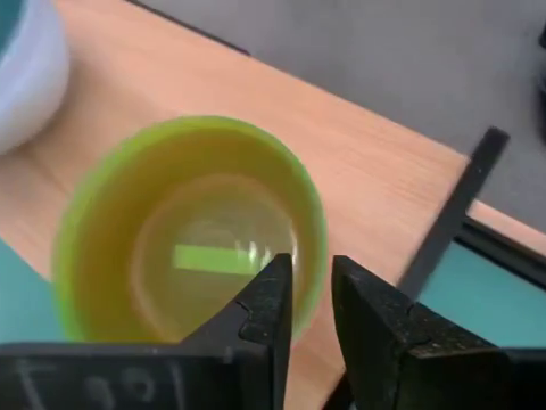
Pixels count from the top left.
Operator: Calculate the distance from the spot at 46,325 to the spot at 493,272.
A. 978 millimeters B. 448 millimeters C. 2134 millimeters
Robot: B.
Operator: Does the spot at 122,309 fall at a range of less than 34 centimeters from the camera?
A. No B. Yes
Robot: B.
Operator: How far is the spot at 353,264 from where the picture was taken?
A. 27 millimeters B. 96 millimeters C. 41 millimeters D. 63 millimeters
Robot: B.
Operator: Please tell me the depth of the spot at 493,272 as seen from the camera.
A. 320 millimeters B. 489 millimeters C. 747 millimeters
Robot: A.
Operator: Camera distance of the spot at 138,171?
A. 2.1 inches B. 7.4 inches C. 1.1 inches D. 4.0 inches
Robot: B.
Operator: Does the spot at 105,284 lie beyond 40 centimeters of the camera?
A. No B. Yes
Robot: A.
